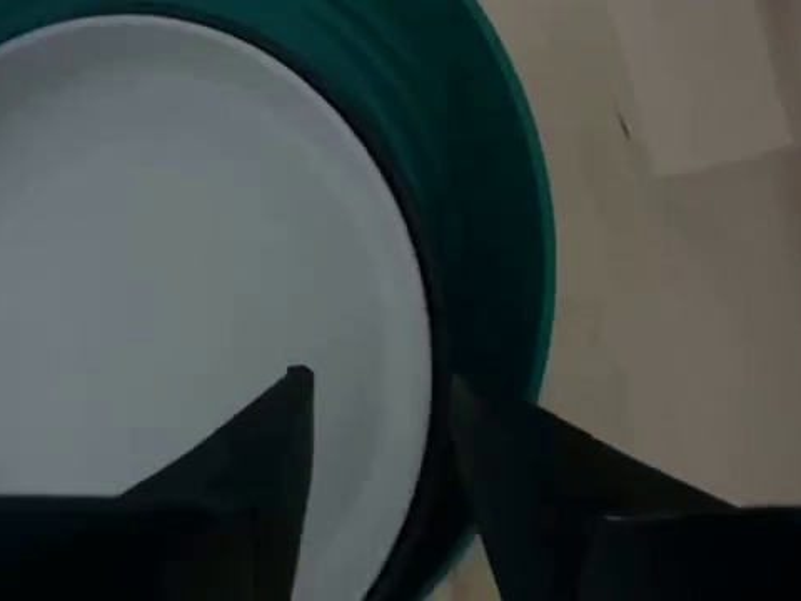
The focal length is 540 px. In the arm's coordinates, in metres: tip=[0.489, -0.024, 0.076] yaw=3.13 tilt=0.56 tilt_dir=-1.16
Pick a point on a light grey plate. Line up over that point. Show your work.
Light grey plate: at (107, 286)
Going straight down, the gripper lands at: (430, 396)
Error right in the picture ≈ -0.099 m
Error up in the picture ≈ 0.035 m
Picture right, in the arm's axes = (cos(yaw), sin(yaw)) = (cos(3.13), sin(3.13)) = (-1.000, 0.012)
Picture up, in the arm's axes = (-sin(yaw), cos(yaw)) = (-0.012, -1.000)
Move = error right × picture right + error up × picture up = -0.099 × (-1.000, 0.012) + 0.035 × (-0.012, -1.000) = (0.099, -0.036) m
New position = tip + move = (0.489, -0.024) + (0.099, -0.036) = (0.588, -0.060) m
Distance to move = √(0.099² + (-0.036)²) = 0.105 m
Lined up before the move (within 0.02 m)? 0.105 ≥ 0.02, so no
